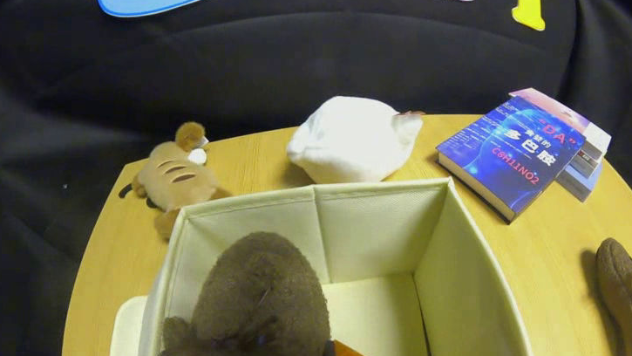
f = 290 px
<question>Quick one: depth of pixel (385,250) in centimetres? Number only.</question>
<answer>24.8</answer>
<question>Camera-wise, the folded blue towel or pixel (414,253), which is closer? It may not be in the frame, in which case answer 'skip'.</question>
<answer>skip</answer>
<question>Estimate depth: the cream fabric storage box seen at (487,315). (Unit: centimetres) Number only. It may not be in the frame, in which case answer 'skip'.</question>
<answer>12.7</answer>
